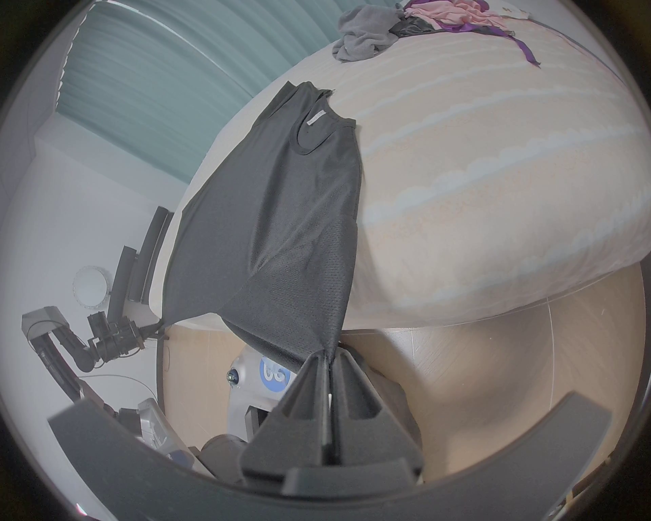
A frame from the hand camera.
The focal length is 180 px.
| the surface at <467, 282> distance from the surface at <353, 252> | 79 mm |
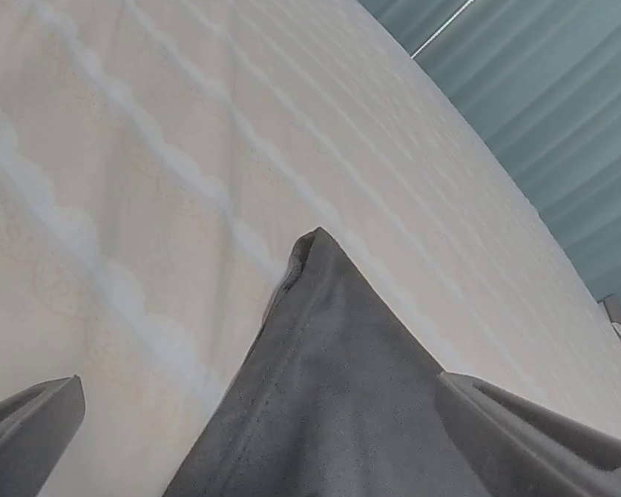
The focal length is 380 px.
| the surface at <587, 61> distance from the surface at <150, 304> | 1573 mm |
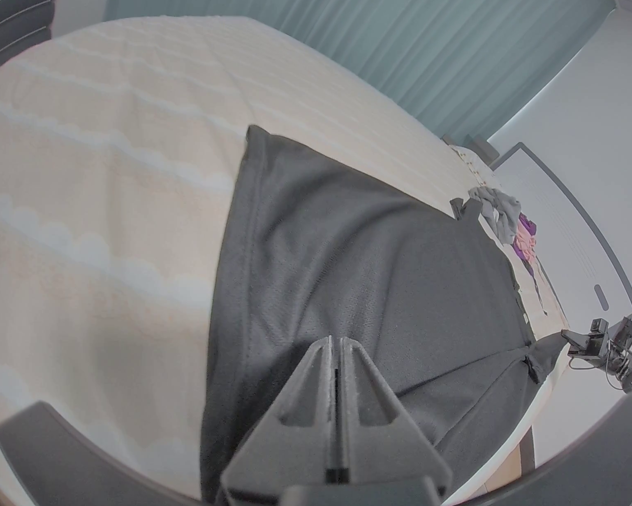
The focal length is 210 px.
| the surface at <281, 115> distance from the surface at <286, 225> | 184 mm |
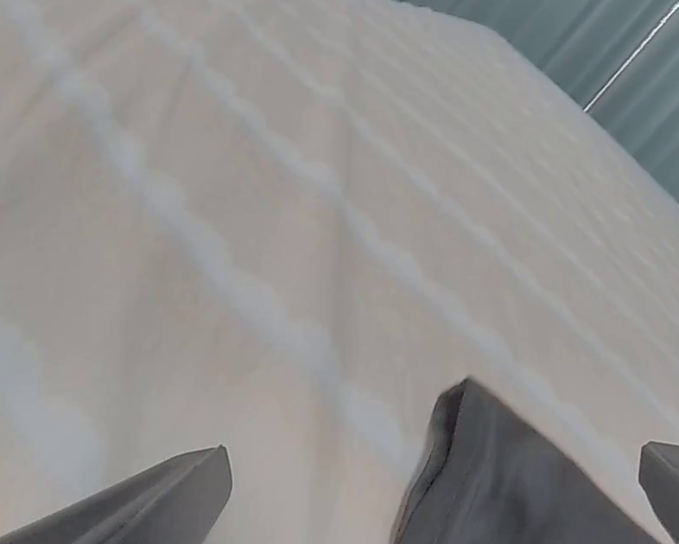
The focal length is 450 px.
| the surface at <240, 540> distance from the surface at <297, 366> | 58 mm |
